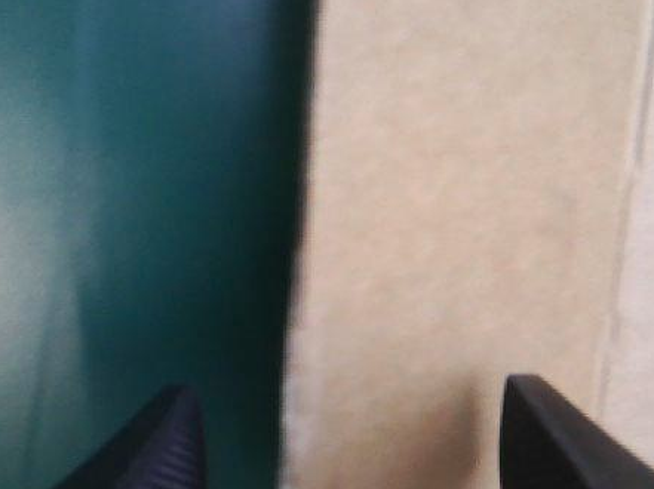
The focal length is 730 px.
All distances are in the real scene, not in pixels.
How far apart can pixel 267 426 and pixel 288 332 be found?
0.88 inches

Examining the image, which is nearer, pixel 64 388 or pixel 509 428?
pixel 509 428

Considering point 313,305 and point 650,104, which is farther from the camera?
point 650,104

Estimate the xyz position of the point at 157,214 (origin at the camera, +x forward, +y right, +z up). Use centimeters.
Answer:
(15.6, -3.6, 0.6)

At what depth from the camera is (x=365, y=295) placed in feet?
0.373

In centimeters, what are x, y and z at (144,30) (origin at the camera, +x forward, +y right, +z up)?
(15.0, -3.7, 4.3)

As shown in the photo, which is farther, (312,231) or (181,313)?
(181,313)

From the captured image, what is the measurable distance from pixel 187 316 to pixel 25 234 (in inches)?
1.46

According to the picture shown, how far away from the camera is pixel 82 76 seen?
15.0 cm

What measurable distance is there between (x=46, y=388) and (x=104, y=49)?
0.073 m

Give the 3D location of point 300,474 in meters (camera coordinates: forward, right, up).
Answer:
(0.110, -0.004, -0.034)

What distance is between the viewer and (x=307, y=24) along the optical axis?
0.153 m

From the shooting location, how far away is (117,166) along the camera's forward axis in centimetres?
15.4

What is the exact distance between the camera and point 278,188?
0.158 m

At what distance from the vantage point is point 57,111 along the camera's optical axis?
0.151 metres

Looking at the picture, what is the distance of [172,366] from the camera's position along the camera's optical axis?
16.2 cm

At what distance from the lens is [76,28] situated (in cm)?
14.9

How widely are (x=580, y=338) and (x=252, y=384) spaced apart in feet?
0.245

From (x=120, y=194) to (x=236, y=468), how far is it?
67 mm

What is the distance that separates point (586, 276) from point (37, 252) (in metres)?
0.118

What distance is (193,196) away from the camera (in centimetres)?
15.7
